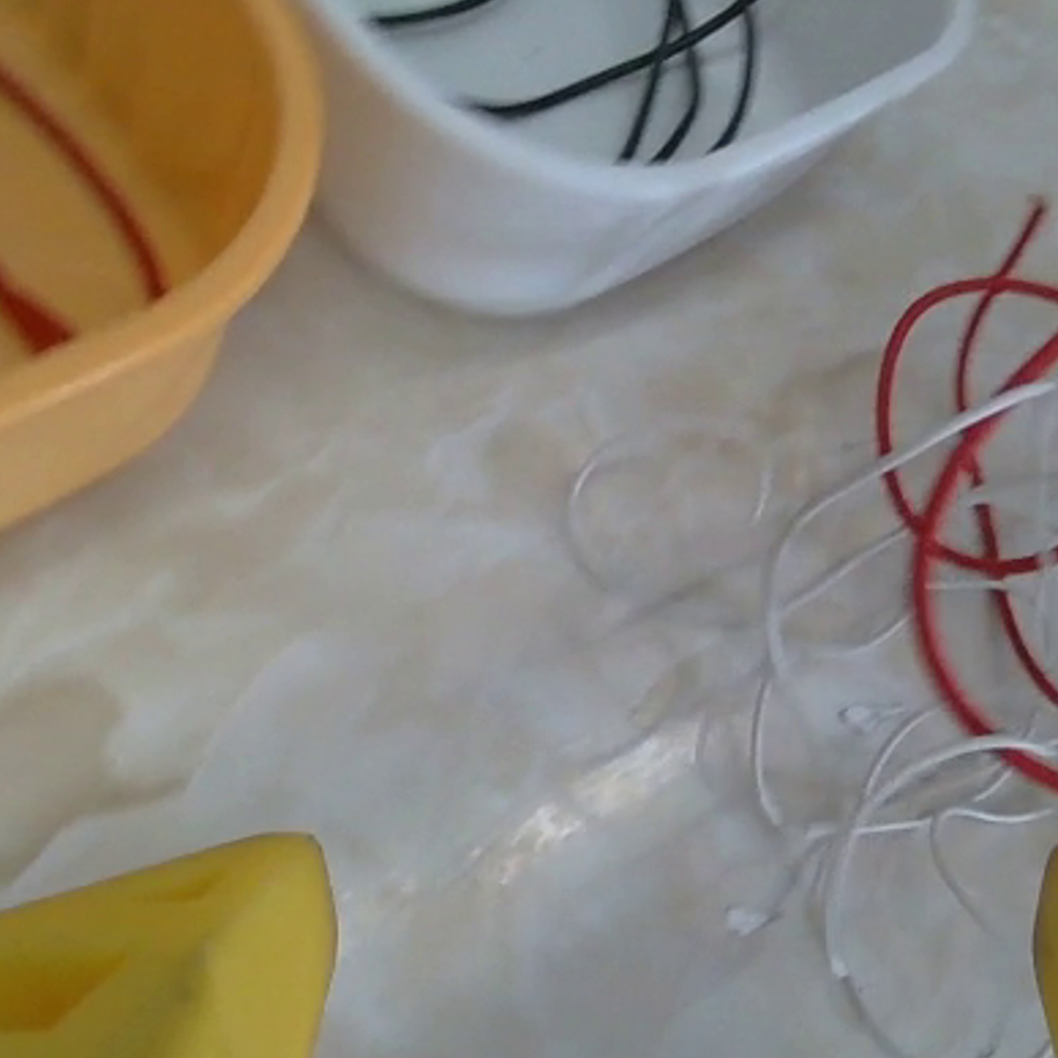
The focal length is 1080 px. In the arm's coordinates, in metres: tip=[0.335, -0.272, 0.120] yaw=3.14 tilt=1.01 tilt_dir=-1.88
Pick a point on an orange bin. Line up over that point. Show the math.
Orange bin: at (74, 85)
Spot straight below the gripper: (407, 968)
Offset right in the image: about -0.086 m
Offset up in the image: about 0.151 m
Image right, in the arm's axes = (cos(yaw), sin(yaw)) = (cos(3.14), sin(3.14)) = (-1.000, 0.002)
Image up, in the arm's axes = (-sin(yaw), cos(yaw)) = (-0.002, -1.000)
Move = offset right * image right + offset up * image up = -0.086 * (-1.000, 0.002) + 0.151 * (-0.002, -1.000) = (0.086, -0.151) m
New position = tip + move = (0.335, -0.272) + (0.086, -0.151) = (0.421, -0.423) m
Length of the move = sqrt(0.086^2 + (-0.151)^2) = 0.174 m
Lined up already (within 0.02 m)? 0.174 >= 0.02, so no
